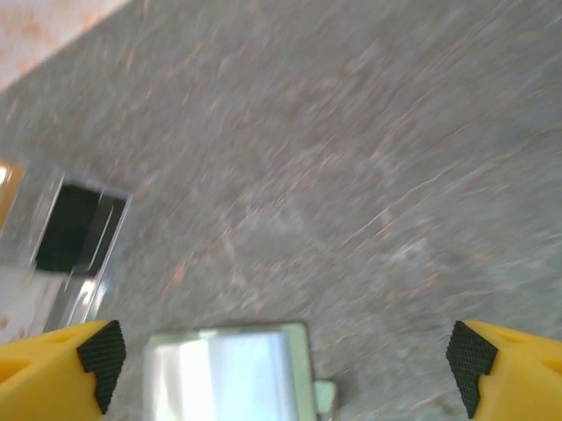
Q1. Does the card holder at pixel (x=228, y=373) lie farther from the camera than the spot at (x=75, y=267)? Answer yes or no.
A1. No

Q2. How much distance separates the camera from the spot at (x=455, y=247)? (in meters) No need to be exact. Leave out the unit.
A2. 0.23

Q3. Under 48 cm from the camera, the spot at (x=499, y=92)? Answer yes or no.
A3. Yes

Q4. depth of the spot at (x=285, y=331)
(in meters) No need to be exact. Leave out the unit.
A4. 0.27

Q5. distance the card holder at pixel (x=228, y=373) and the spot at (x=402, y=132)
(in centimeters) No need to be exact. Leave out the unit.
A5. 23

